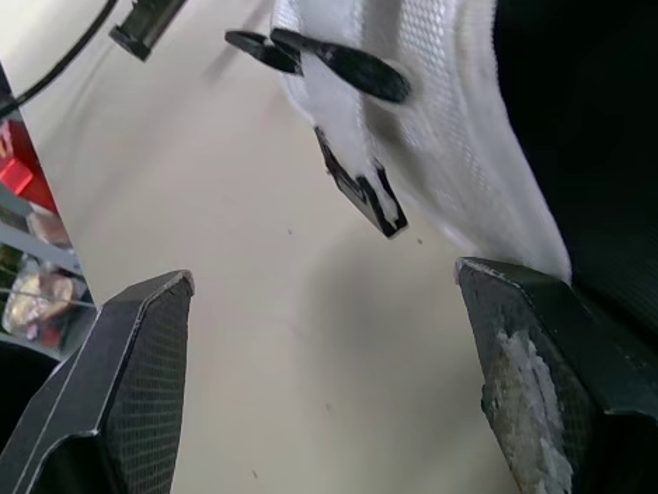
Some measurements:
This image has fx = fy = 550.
1. Report the depth value at pixel (553, 265).
1: 8.7 cm 2: 1.9 cm 3: 4.1 cm
1
2. checking depth order, pixel (321, 305) or pixel (392, 132) nearer the camera?
1: pixel (321, 305) 2: pixel (392, 132)
2
3. More than 18 cm between the camera and pixel (145, 389)?
1: No 2: Yes
1
4. Tell me the distance from the camera to pixel (495, 192).
1: 8.0 cm 2: 31.4 cm 3: 15.9 cm 4: 62.4 cm
1
5. How far does the camera sit from pixel (124, 424)?
1: 6.3 cm 2: 2.9 cm
1
